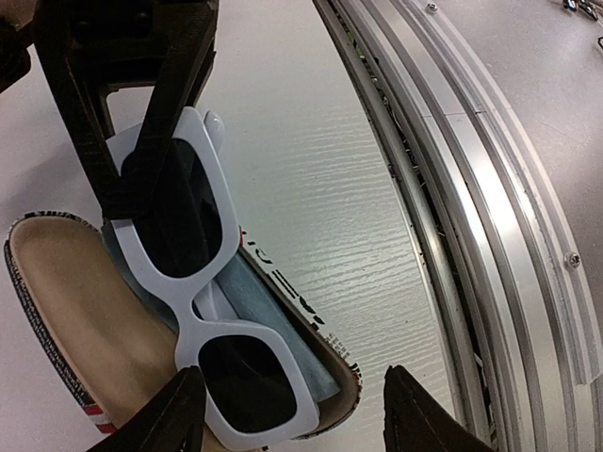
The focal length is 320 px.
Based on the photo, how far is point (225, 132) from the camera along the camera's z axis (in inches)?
7.69

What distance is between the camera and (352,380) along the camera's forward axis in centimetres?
10.5

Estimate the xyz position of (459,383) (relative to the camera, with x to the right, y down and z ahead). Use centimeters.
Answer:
(9.3, 9.1, 14.8)

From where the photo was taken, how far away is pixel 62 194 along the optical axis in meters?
0.178

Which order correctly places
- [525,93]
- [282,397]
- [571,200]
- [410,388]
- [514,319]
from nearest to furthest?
[410,388] < [282,397] < [514,319] < [571,200] < [525,93]

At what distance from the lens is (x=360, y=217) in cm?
17.9

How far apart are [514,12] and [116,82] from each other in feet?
1.368

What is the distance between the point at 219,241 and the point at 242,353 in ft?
0.129

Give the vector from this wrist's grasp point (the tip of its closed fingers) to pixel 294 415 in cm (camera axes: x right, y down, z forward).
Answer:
(0.1, 1.8, 0.8)

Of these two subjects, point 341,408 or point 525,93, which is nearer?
point 341,408

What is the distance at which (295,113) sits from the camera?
7.94 inches

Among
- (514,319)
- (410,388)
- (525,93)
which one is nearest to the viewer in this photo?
(410,388)

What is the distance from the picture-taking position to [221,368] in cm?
10.2

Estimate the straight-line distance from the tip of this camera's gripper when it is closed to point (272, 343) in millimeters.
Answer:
16

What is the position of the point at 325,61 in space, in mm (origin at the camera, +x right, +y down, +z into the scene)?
(25, -119, 220)

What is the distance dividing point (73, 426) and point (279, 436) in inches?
5.18

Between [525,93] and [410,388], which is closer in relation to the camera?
[410,388]

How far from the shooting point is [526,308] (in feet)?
0.494

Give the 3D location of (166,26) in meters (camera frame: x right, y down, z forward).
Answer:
(-0.039, -0.060, 0.081)

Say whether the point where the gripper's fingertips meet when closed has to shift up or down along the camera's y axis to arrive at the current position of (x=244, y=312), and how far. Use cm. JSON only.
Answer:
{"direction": "up", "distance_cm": 2.1}

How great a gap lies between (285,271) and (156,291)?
76 millimetres

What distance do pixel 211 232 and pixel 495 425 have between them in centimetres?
18.8

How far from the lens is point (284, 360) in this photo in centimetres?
10.3

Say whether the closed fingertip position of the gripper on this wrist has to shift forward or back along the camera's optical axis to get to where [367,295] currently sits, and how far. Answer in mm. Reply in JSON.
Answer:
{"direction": "forward", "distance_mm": 71}

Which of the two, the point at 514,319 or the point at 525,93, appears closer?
the point at 514,319

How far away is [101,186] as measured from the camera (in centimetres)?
9.6

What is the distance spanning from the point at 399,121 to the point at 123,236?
0.590 ft
